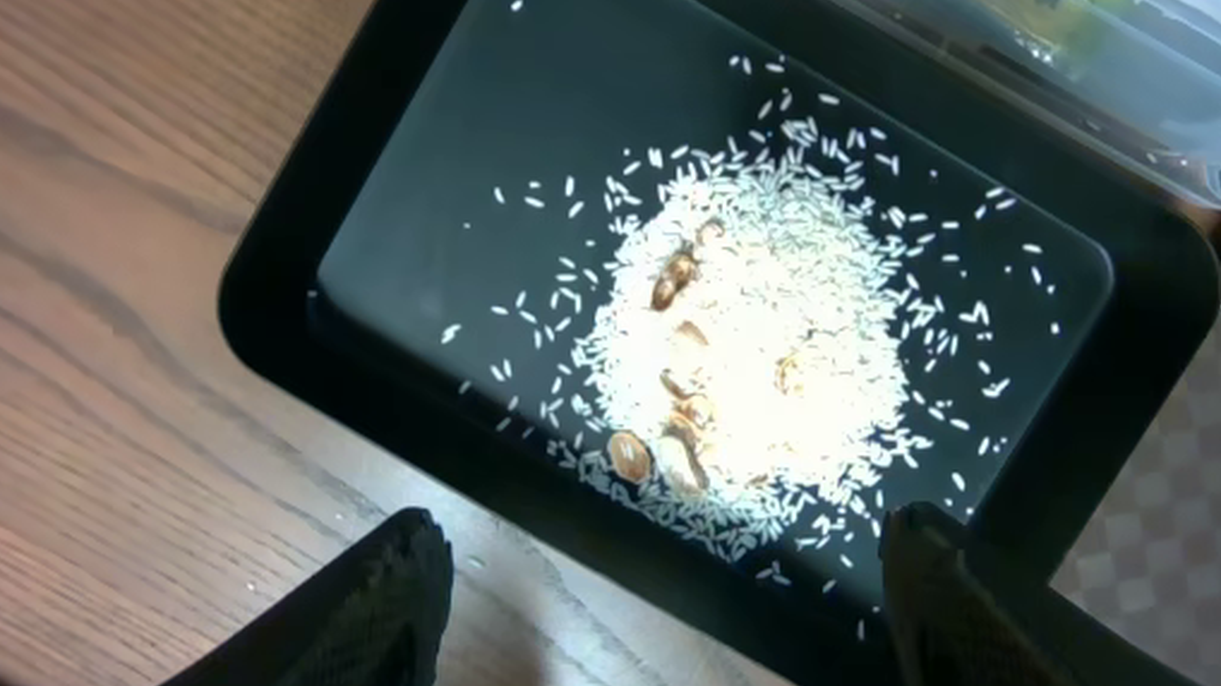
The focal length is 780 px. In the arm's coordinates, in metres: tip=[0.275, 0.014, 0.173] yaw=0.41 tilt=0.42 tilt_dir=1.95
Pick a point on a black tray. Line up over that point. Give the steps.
Black tray: pixel (339, 308)
Going straight down, the gripper lands at: (645, 349)
Gap right in the image ~ -0.109 m
Gap up in the image ~ 0.013 m
Image right, in the arm's axes = (cos(yaw), sin(yaw)) = (cos(0.41), sin(0.41)) = (0.917, 0.399)
Image up, in the arm's axes = (-sin(yaw), cos(yaw)) = (-0.399, 0.917)
Move = gap right * image right + gap up * image up = -0.109 * (0.917, 0.399) + 0.013 * (-0.399, 0.917) = (-0.105, -0.032) m
Target = tip + move = (0.275, 0.014) + (-0.105, -0.032) = (0.170, -0.018) m
Distance to move = sqrt((-0.105)**2 + (-0.032)**2) = 0.110 m
Lined up before the move (within 0.02 m)? 0.110 >= 0.02, so no
